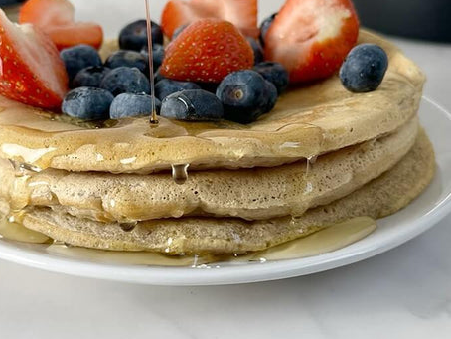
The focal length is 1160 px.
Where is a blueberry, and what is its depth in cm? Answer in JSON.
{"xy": [192, 105], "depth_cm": 32.7}
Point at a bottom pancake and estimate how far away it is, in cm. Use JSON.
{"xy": [237, 230], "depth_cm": 30.7}
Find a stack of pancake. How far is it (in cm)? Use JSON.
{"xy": [203, 166], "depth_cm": 30.7}
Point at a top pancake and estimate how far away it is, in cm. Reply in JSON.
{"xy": [198, 142], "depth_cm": 30.5}
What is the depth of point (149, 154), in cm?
30.3
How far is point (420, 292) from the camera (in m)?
0.308
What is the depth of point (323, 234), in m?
0.311
